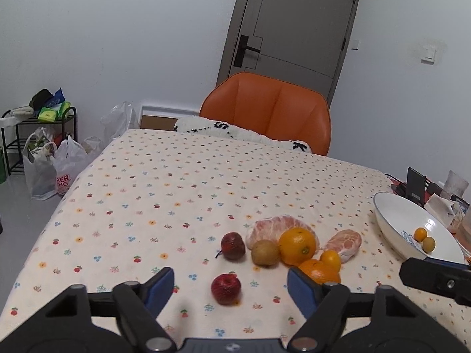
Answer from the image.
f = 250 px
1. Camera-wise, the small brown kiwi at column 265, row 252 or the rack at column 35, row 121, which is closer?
the small brown kiwi
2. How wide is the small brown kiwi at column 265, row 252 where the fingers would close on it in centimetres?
about 2.8cm
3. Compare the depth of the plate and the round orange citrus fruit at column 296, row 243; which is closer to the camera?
the round orange citrus fruit
